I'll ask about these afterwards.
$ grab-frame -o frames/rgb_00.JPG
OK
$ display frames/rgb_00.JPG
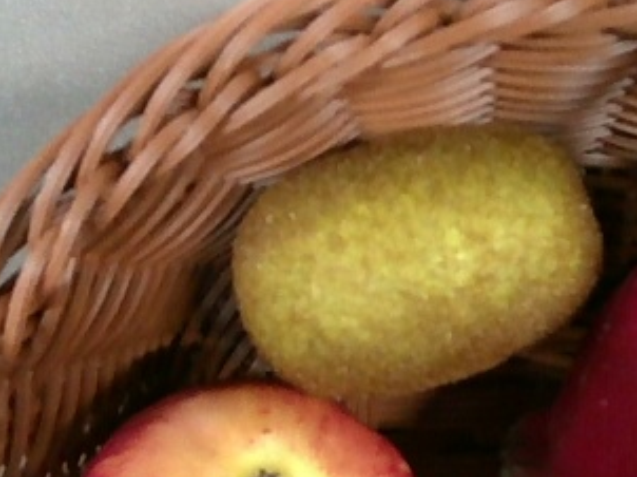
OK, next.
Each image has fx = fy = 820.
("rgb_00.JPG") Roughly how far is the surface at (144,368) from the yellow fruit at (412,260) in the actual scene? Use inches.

2.8

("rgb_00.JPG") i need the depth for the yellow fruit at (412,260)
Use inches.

5.1

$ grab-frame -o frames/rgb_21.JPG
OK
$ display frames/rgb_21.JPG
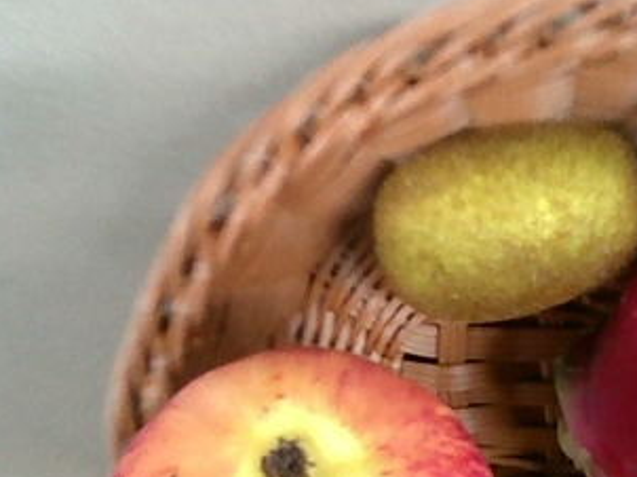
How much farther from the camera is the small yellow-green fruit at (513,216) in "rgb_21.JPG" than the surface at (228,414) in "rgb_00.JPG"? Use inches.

1.4

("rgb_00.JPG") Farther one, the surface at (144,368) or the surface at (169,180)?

surface at (144,368)

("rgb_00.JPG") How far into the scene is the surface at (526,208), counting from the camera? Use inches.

5.1

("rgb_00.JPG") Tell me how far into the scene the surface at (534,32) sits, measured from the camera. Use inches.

5.1

